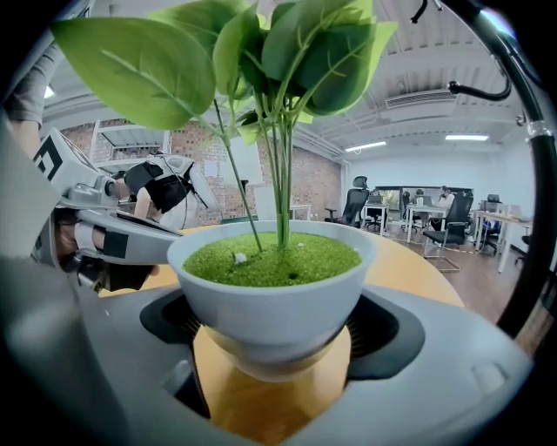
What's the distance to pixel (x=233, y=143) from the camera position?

0.429 m

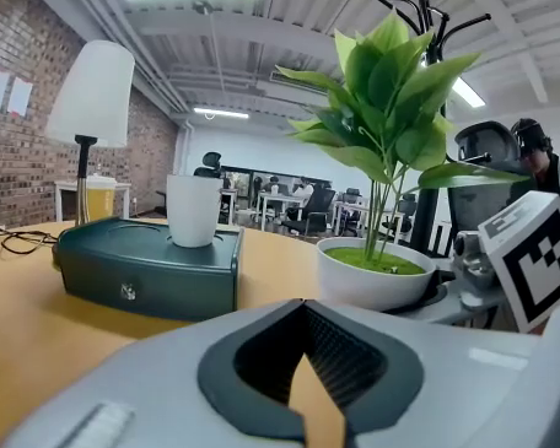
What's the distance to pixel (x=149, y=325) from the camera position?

0.174 m

